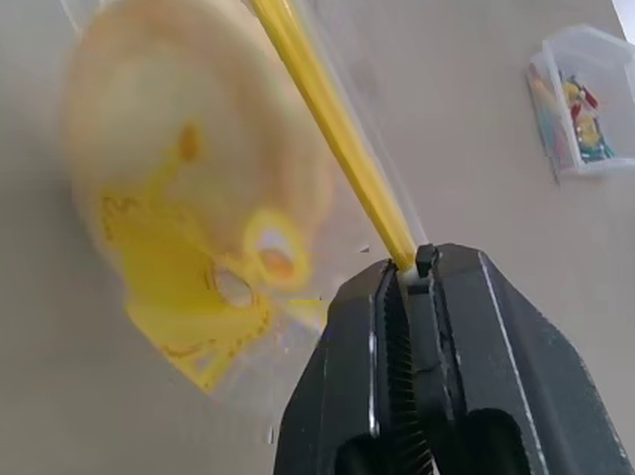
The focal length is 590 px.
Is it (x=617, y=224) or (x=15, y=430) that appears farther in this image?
(x=617, y=224)

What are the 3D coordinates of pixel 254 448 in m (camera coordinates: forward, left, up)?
(0.208, 0.021, -0.073)

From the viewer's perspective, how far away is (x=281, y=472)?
0.064m

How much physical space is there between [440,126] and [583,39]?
170mm

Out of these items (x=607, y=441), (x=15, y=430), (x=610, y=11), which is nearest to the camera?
(x=607, y=441)

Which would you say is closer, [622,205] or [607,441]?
[607,441]

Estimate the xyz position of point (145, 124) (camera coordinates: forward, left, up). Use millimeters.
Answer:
(152, 43, 29)

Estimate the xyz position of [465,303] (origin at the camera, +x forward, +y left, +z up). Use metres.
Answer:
(0.073, -0.019, -0.008)

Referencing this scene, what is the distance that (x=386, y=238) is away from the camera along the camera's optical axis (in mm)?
90

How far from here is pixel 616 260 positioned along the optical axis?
42.2 cm

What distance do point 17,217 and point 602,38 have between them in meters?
0.406

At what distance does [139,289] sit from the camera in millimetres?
182

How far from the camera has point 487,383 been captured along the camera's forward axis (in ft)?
0.206

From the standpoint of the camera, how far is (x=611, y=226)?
432mm

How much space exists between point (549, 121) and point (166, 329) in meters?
0.323

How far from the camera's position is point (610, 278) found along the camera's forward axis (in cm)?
40.8

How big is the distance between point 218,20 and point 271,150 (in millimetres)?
31

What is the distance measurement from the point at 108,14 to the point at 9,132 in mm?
61

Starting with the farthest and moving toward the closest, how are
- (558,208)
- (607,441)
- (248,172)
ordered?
(558,208), (248,172), (607,441)

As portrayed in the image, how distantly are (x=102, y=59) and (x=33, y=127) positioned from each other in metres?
0.050

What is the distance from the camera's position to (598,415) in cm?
6.0

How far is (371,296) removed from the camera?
0.080 metres
